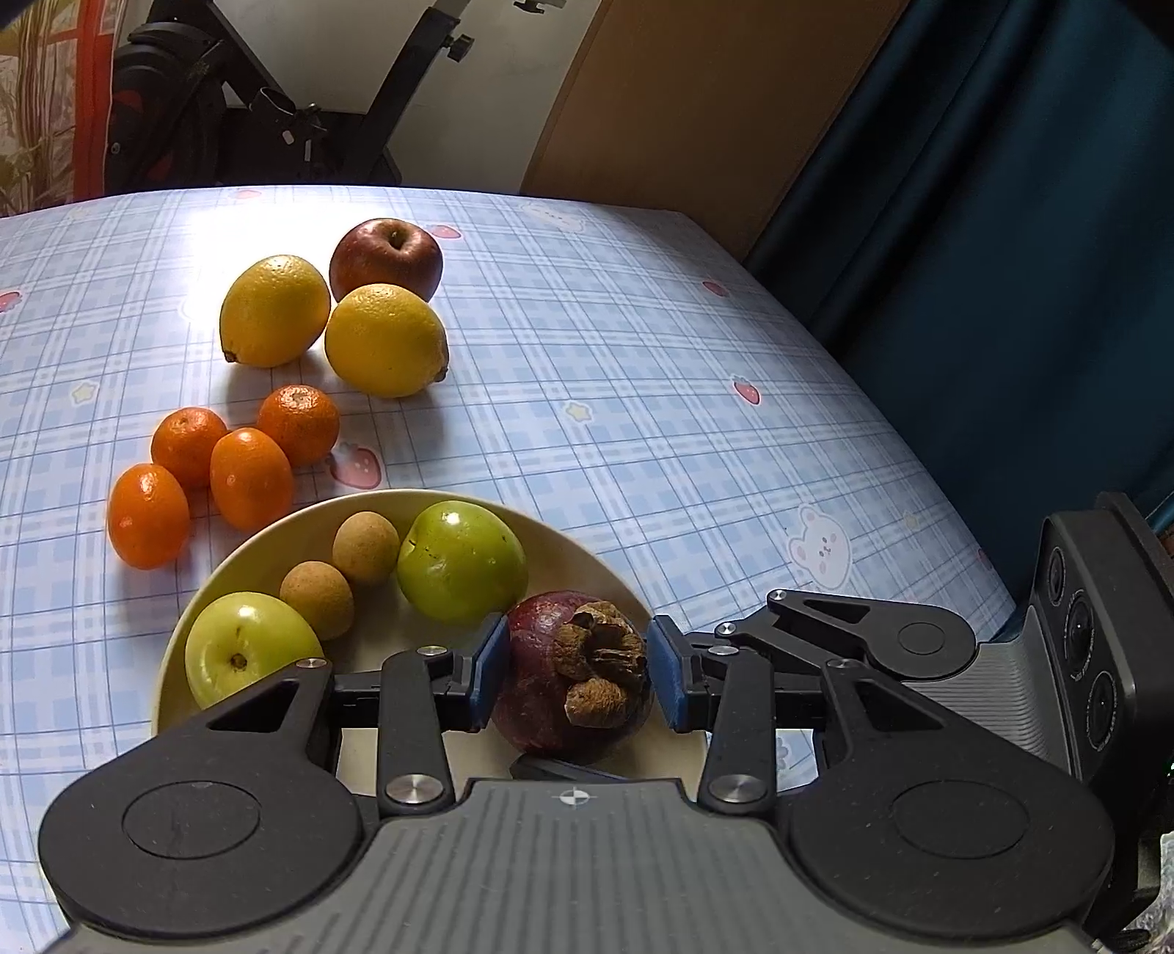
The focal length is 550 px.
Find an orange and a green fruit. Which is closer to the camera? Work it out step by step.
Orange: pixel (148, 521), depth ≈ 15.8 cm
Green fruit: pixel (462, 564), depth ≈ 18.5 cm
Compare the depths: 15.8 < 18.5
Closer to the camera: orange
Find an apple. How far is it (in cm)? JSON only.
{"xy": [242, 637], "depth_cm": 13.8}
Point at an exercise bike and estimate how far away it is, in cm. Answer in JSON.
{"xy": [177, 133], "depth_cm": 68.3}
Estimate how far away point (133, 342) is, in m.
0.23
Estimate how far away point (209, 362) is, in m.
0.24
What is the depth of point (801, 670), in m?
0.17
